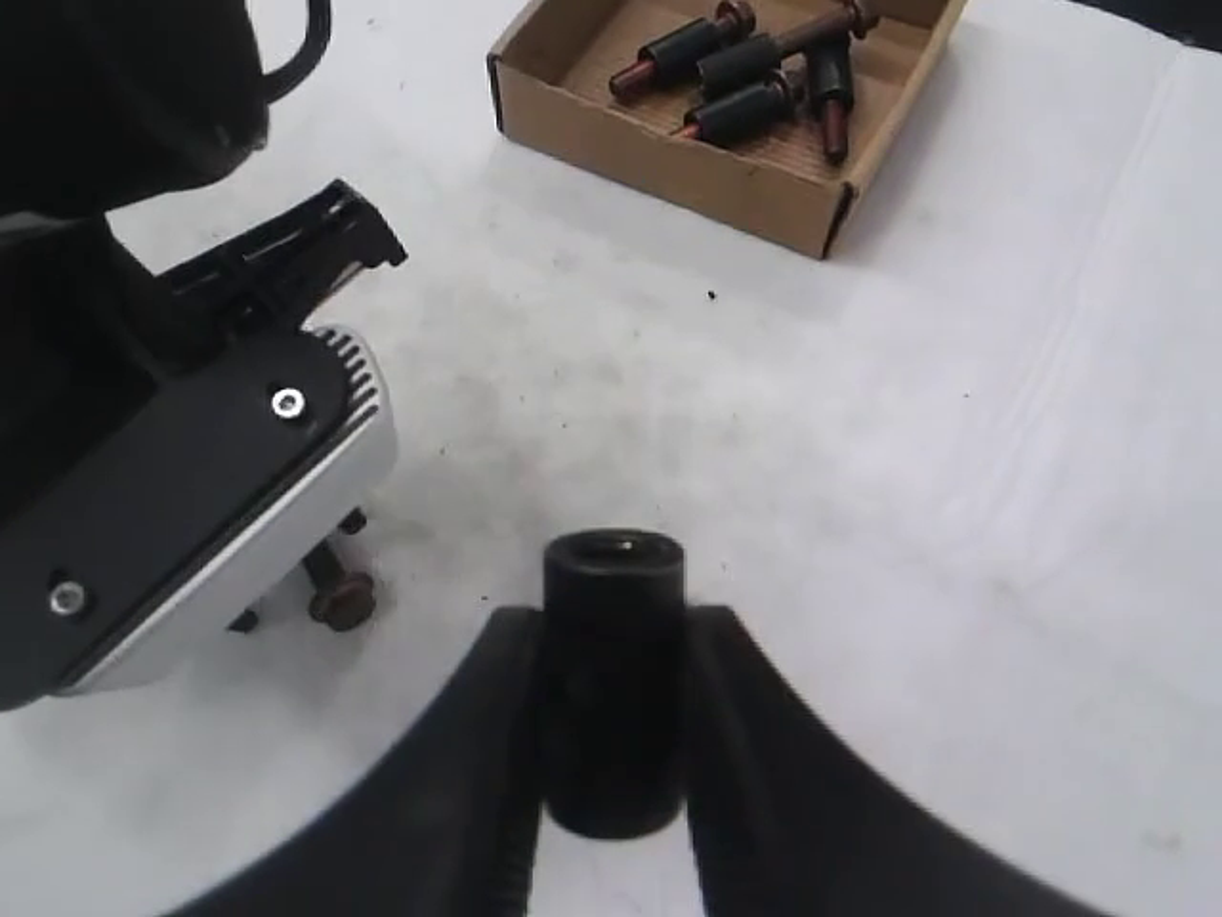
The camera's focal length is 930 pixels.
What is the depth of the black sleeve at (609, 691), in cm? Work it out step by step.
True size ≈ 3.6 cm
Endpoints: (603, 839), (617, 528)
Size in pixels = √((617 − 603)² + (839 − 528)²) = 311 px
Distance = focal length × true size ÷ size in pixels = 930 × 3.6 ÷ 311 = 10.8 cm
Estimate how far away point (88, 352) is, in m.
0.16
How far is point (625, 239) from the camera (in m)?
0.37
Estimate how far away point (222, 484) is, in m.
0.16
